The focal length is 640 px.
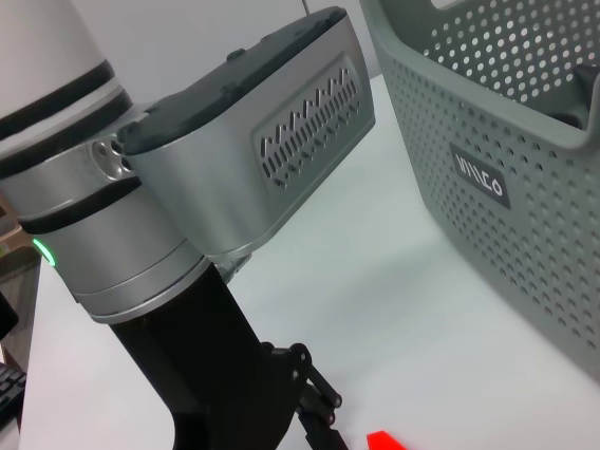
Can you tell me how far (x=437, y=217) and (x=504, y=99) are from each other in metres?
0.189

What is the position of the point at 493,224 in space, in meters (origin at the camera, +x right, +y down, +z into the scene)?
(0.104, 0.000, 0.342)

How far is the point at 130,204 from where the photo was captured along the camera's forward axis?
0.224m

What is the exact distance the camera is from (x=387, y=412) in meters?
0.358

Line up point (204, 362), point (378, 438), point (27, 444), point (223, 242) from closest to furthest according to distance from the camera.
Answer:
point (223, 242), point (204, 362), point (378, 438), point (27, 444)

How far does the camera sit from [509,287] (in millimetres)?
366

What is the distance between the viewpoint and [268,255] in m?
0.528

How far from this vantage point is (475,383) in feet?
1.153

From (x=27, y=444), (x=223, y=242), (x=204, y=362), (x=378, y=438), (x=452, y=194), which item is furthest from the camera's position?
(x=27, y=444)

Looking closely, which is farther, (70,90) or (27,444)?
(27,444)

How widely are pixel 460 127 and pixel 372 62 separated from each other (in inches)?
18.32

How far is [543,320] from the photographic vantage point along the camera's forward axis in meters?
0.342

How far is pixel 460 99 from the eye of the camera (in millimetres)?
294

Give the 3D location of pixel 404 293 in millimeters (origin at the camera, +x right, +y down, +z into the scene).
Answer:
(70, 46, 431)

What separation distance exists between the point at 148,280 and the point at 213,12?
52.7 centimetres

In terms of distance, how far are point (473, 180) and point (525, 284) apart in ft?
0.204

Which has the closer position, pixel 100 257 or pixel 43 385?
pixel 100 257

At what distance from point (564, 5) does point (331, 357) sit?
0.323 metres

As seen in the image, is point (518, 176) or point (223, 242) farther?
point (518, 176)

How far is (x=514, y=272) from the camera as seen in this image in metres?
0.346

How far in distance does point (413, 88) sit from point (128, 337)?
216 millimetres

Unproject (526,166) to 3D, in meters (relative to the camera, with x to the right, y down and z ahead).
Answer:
(0.098, -0.025, 0.275)

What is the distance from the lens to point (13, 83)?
20.5cm
